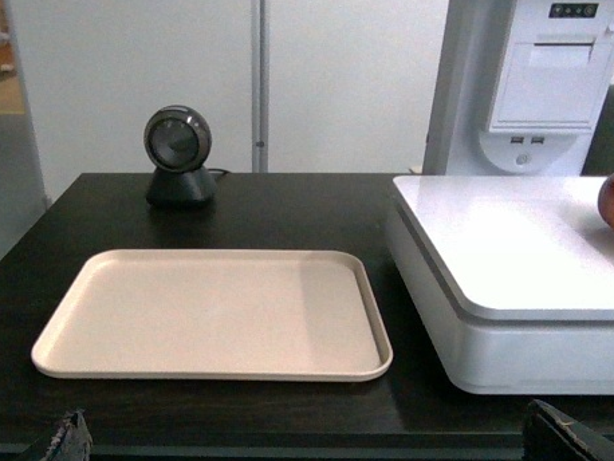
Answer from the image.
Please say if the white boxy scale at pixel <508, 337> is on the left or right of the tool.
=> Right
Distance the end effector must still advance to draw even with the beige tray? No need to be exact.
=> 363 mm
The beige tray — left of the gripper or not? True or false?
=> True
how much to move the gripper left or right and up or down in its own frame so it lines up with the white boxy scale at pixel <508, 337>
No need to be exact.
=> Right: 167 mm; down: 142 mm
